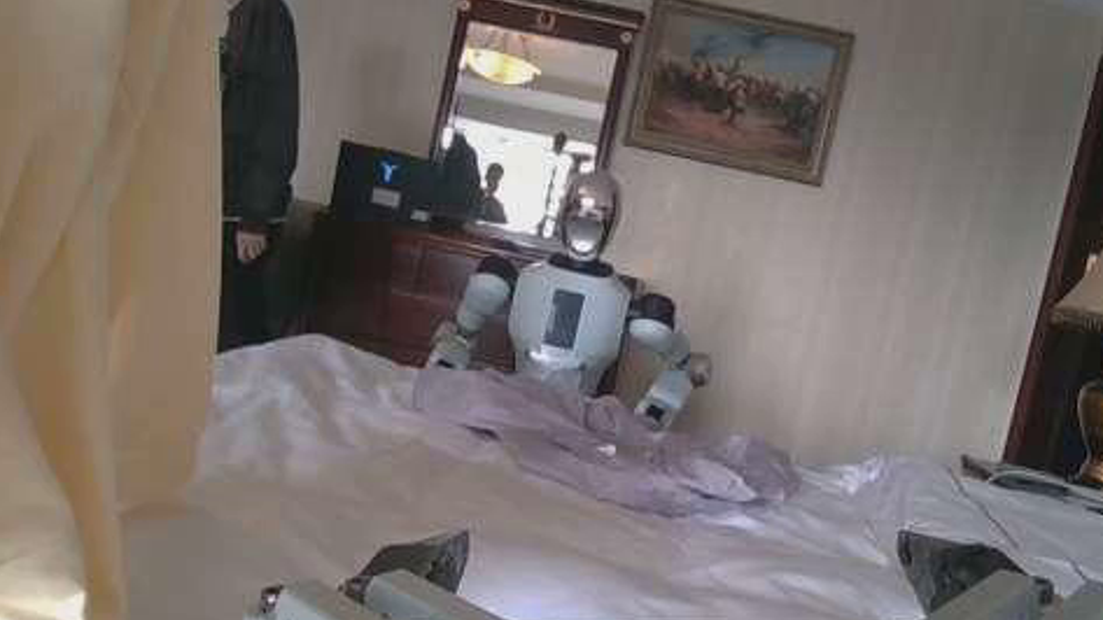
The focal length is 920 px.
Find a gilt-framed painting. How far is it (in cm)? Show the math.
Pixel: (738, 87)
Edge pixels: (643, 68), (835, 109)
Span in pixels = √((835 − 643)² + (109 − 68)²) = 196 px
True span ≈ 77.5 cm
Depth = focal length × true span ÷ span in pixels = 920 × 77.5 ÷ 196 = 363.8 cm
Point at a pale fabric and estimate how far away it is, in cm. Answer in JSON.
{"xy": [322, 471], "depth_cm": 94.1}
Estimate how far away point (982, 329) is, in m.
3.64
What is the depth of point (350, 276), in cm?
323.4
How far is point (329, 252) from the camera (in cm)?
322.9
